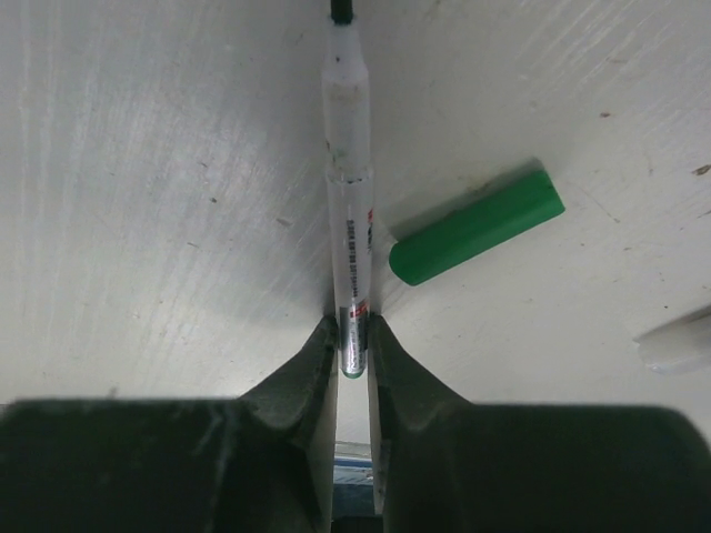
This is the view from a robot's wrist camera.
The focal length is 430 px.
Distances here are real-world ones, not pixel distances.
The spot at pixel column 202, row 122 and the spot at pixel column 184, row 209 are 2.6 cm apart.
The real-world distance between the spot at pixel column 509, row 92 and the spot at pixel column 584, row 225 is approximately 5.1 cm.
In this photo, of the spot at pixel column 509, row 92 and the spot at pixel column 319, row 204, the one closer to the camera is the spot at pixel column 509, row 92.
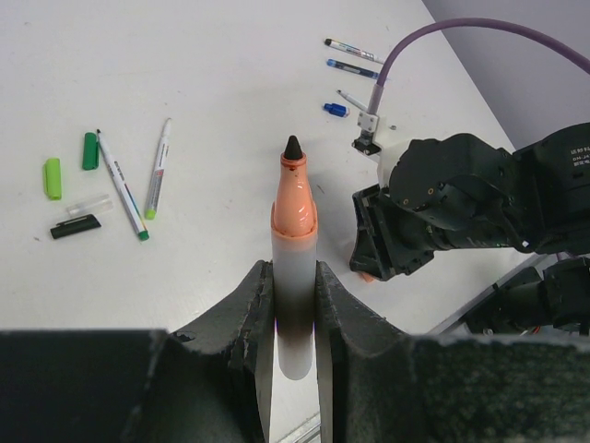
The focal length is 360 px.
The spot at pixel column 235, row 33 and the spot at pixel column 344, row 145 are 22.7 cm apart.
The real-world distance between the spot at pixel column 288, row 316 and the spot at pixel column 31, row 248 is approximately 31.3 cm.
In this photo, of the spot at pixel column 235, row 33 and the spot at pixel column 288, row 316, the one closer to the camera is the spot at pixel column 288, row 316.
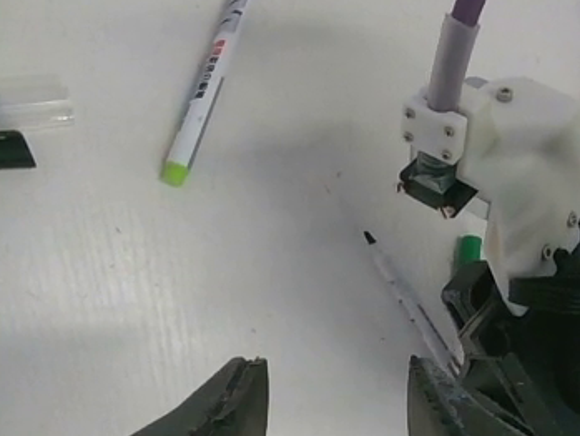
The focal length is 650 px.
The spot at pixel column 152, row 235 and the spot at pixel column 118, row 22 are 9.2 cm apart.
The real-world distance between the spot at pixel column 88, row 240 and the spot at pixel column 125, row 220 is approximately 1.7 cm.
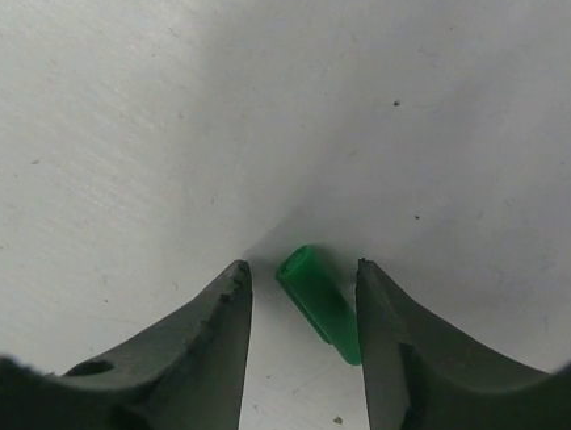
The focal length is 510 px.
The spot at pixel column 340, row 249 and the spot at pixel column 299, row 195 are 2.1 cm apart.
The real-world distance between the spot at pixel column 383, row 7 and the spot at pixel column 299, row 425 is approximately 14.2 cm.
